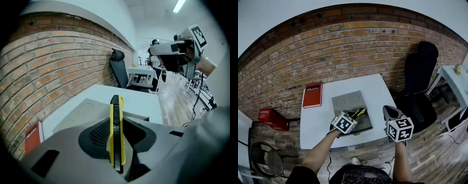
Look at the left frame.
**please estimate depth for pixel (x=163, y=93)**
60.0 inches

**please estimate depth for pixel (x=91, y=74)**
19.8 inches

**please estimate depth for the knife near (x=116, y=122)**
3.9 inches

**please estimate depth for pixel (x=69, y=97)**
13.6 inches

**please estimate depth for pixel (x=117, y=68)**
27.7 inches

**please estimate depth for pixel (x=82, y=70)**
16.1 inches

